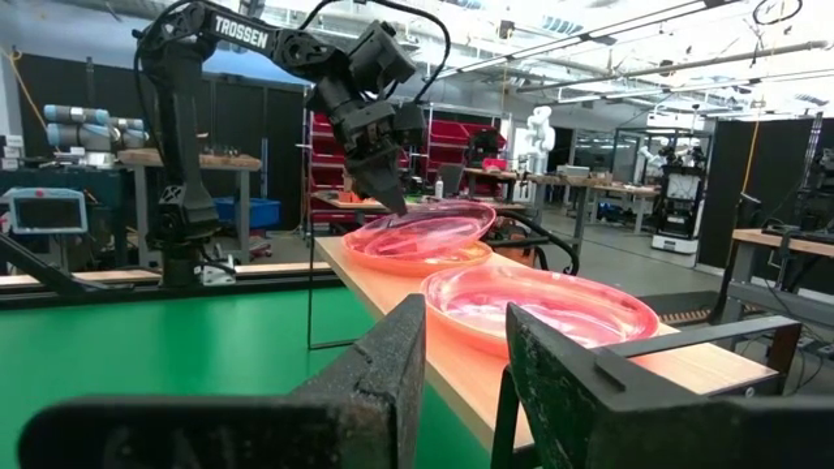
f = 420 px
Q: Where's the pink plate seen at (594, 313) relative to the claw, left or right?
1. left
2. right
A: 2
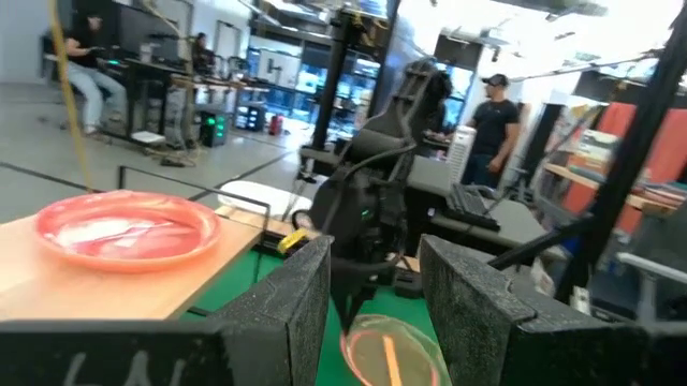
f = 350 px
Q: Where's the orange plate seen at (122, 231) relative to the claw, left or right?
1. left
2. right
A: 1
